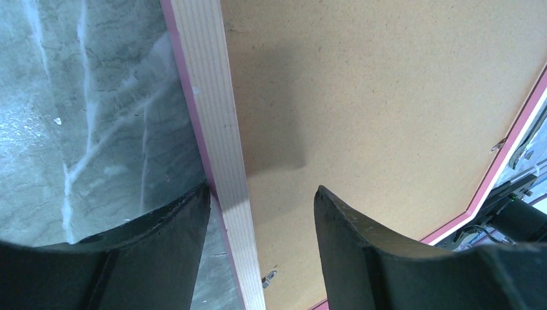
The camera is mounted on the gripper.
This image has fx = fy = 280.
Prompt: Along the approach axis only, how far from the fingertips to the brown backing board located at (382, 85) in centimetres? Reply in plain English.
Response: The gripper's remaining advance to be level with the brown backing board is 5.9 cm.

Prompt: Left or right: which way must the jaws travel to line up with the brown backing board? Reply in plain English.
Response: The side of the gripper that the brown backing board is on is the right.

